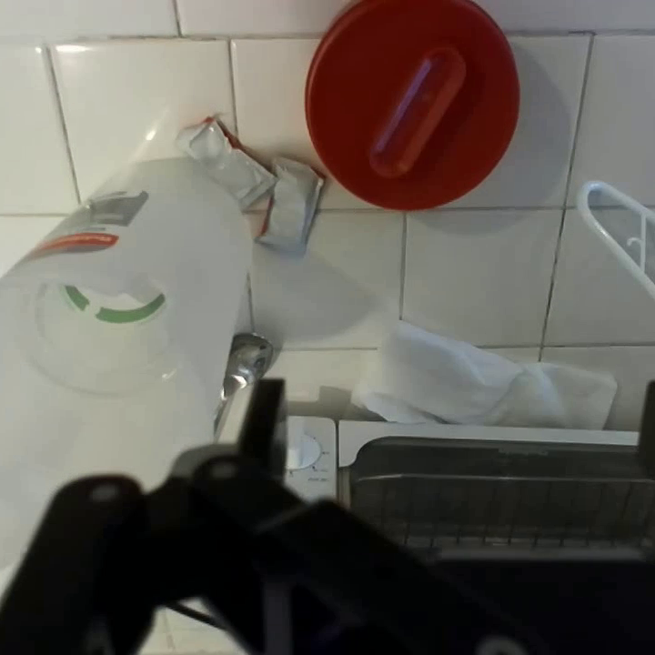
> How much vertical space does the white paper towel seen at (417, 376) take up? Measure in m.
0.020 m
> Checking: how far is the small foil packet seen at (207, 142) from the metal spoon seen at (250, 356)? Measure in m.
0.160 m
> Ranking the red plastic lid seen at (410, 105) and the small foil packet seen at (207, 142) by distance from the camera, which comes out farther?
the small foil packet
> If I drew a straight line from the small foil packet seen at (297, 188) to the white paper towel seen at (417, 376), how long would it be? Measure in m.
0.171 m
